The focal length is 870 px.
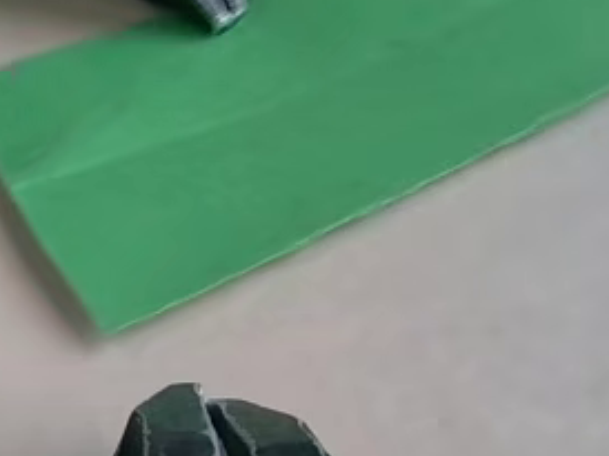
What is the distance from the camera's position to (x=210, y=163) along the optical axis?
15.1cm

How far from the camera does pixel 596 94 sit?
15.4 cm

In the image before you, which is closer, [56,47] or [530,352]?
[530,352]

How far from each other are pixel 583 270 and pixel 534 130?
28mm

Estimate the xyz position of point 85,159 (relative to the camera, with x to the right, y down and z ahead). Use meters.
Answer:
(-0.039, -0.012, 0.153)

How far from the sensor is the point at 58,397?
0.121 metres

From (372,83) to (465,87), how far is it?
0.052ft

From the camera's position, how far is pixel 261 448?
7.4 centimetres

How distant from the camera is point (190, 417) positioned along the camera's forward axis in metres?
0.078

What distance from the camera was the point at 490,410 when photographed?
11.9 centimetres

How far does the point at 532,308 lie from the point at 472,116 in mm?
38

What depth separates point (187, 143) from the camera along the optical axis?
0.155 metres

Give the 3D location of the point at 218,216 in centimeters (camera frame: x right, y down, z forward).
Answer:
(-1.4, -0.2, 14.3)

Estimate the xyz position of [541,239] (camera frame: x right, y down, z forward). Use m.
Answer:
(0.035, 0.002, 0.137)

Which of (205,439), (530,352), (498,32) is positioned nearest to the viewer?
(205,439)

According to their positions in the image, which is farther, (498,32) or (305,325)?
(498,32)

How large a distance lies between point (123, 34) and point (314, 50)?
0.039 meters

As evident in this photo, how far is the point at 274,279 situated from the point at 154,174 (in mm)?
32

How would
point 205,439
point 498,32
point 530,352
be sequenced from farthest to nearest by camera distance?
point 498,32 > point 530,352 > point 205,439

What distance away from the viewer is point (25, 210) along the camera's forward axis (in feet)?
0.479

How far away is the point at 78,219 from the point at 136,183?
0.012 metres

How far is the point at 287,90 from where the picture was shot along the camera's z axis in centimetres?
16.1
